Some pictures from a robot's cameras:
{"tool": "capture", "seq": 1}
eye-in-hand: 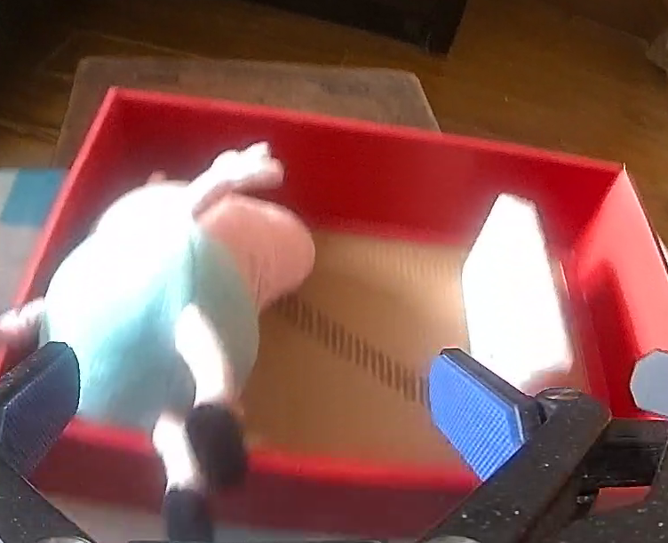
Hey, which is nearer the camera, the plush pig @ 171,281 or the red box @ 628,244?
plush pig
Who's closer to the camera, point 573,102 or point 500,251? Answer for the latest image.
point 500,251
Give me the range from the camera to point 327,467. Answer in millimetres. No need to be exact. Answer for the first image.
203
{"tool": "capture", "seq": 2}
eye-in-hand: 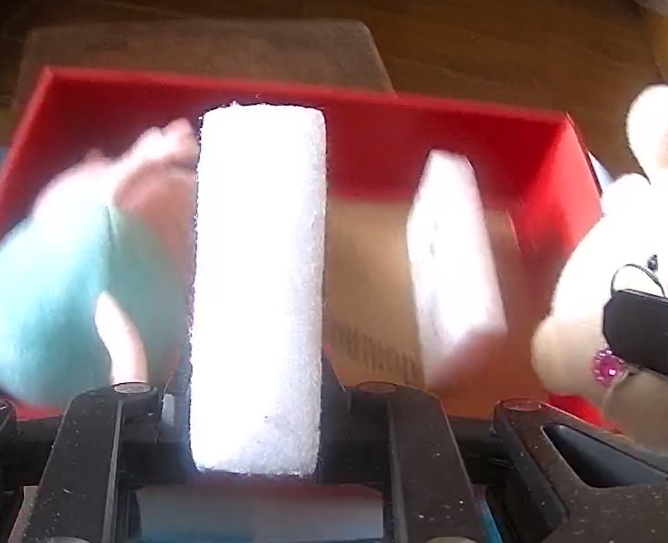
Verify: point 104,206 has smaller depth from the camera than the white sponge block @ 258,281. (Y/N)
N
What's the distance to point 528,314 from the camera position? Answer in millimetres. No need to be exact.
339
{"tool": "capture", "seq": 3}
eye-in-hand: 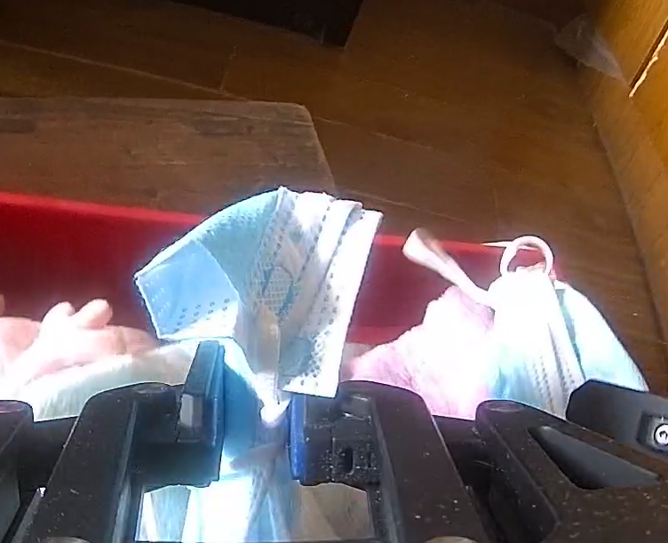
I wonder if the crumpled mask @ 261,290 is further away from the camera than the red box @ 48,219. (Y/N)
N
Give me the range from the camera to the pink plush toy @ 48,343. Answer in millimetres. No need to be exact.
175
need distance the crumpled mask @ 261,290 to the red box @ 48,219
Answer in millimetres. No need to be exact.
159
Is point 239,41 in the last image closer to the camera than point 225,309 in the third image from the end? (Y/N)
N
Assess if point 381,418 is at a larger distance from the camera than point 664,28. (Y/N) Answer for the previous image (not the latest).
N
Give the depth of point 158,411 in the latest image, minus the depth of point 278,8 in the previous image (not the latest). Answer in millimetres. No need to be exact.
-820
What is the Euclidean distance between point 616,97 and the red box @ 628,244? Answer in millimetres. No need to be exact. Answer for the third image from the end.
877
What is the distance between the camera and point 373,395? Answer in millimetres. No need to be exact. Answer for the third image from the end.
301
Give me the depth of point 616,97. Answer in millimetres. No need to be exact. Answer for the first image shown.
1074
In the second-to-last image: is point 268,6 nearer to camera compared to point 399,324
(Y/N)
N
